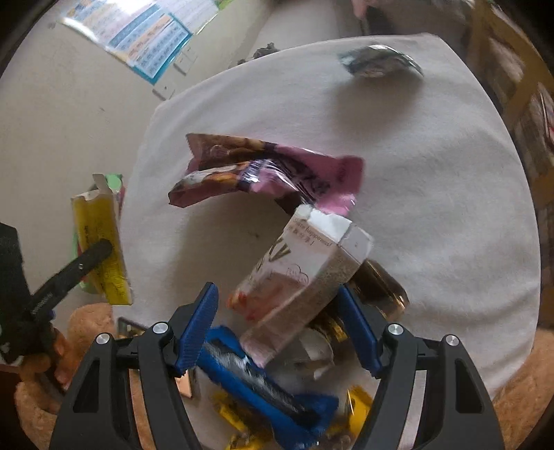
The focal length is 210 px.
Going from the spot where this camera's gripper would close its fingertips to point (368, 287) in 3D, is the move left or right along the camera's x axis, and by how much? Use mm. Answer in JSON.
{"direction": "right", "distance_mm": 59}

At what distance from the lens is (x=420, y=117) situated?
0.141 m

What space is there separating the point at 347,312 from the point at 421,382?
0.103 m

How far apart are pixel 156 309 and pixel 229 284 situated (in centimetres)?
11.4

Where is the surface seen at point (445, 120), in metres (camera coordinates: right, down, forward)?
(0.155, -0.106, 0.130)

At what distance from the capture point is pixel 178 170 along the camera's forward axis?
0.240 meters

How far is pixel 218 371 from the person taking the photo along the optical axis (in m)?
0.115

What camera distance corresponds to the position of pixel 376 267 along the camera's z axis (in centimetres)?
13.2

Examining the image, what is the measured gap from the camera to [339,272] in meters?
0.111

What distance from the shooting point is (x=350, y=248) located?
0.362ft

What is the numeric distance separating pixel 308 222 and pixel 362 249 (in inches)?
1.35

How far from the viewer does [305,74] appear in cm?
19.7

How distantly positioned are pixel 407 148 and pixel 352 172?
6.5 cm

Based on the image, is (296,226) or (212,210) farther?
(212,210)

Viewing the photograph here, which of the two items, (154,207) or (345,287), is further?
(154,207)

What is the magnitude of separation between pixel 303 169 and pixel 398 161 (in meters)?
0.081

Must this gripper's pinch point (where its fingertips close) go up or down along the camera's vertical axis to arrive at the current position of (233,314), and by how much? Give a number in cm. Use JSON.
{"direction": "down", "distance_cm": 3.3}

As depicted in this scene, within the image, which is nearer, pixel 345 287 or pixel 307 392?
pixel 345 287

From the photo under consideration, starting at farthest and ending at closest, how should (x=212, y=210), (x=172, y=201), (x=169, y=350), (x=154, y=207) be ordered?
(x=154, y=207)
(x=212, y=210)
(x=172, y=201)
(x=169, y=350)

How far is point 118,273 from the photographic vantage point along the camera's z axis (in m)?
0.154

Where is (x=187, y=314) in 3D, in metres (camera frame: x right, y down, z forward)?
(-0.040, 0.036, 0.084)

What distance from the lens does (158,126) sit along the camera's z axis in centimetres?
29.7

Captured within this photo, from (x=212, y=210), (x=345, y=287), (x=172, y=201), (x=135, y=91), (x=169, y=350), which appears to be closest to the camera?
(x=169, y=350)

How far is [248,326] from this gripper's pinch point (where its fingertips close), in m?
0.059

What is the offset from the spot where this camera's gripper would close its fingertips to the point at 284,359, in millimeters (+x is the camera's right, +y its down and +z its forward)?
(4, 62, 19)

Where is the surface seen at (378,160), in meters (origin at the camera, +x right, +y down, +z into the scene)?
(0.081, -0.059, 0.151)

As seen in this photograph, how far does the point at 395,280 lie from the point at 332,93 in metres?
0.185
